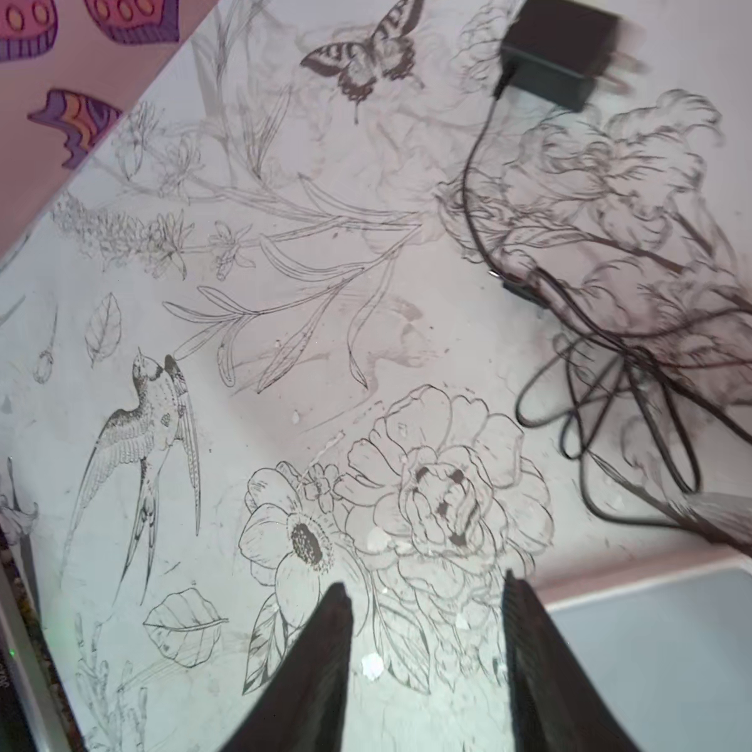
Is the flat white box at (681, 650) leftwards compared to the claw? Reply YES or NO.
NO
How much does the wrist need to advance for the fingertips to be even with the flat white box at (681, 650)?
3.8 cm
